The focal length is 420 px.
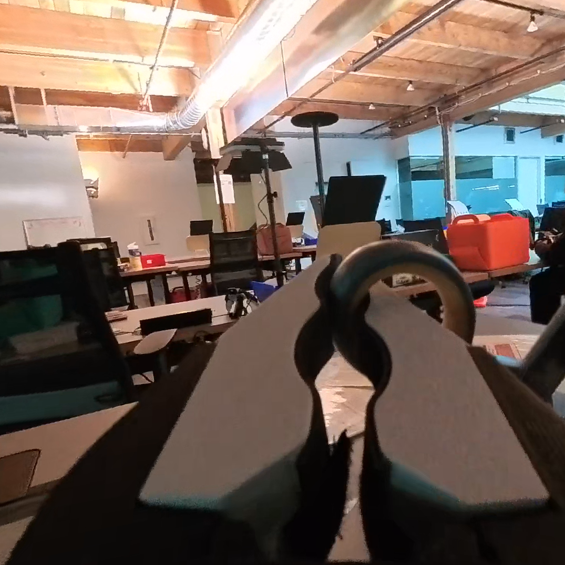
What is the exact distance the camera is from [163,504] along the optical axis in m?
0.07

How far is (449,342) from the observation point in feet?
0.30

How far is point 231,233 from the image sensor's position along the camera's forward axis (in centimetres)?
408.3

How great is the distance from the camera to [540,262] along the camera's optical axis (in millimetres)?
2345

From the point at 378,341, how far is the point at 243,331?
0.03 m

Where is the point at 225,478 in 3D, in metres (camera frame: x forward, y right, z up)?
(0.068, -0.009, -0.032)

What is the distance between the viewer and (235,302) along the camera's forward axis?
1807 millimetres

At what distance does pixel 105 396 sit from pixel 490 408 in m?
1.28

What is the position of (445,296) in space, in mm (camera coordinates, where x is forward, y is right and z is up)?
(123, 50, -5)

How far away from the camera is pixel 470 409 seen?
7.4 centimetres

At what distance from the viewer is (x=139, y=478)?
70mm

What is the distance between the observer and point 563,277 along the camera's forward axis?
2.38m

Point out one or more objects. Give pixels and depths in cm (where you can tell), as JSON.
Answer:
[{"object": "orange bin", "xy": [489, 240], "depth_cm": 220.0}, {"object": "black mesh chair", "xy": [2, 327]}, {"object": "shank", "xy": [554, 349], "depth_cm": 14.3}]
